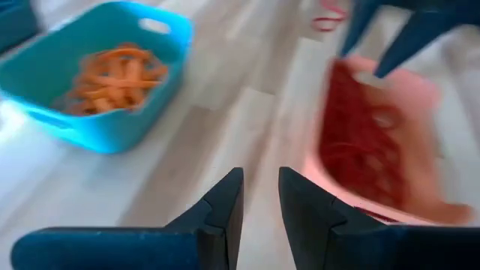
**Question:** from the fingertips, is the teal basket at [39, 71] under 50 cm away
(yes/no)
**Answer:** Yes.

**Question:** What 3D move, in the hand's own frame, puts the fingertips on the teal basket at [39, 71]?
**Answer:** Left: 18.2 cm; up: 3.8 cm; forward: 11.3 cm.

